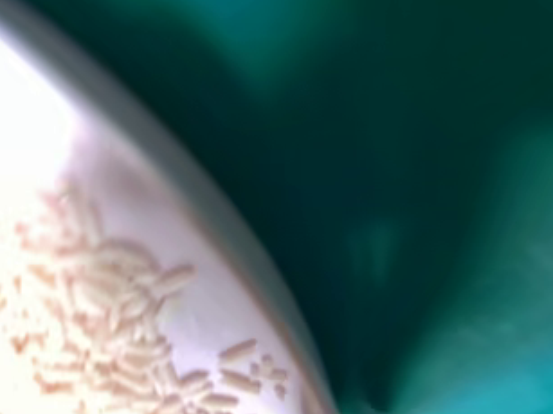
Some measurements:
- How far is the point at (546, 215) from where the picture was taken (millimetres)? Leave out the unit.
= 69
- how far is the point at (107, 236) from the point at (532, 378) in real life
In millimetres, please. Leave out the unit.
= 66
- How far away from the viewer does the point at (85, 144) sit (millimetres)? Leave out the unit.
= 78
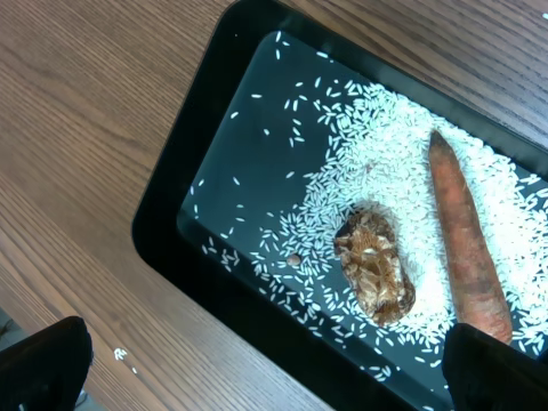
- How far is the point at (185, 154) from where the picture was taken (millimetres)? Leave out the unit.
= 253
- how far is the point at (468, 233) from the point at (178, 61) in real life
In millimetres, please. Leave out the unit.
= 218
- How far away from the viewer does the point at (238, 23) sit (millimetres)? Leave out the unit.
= 216
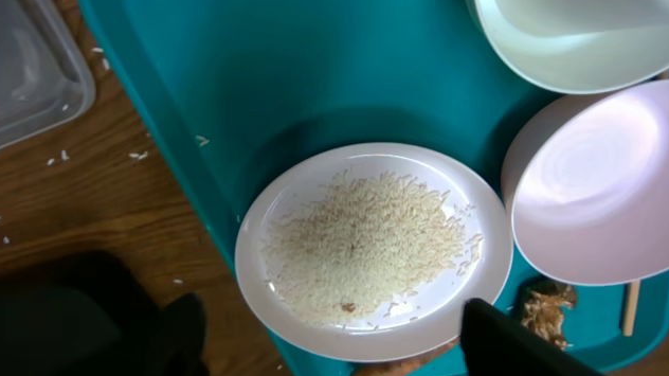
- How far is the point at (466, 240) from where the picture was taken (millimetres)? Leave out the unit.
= 244
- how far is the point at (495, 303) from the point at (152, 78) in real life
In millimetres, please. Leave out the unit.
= 294
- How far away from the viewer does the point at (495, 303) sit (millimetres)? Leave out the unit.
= 278
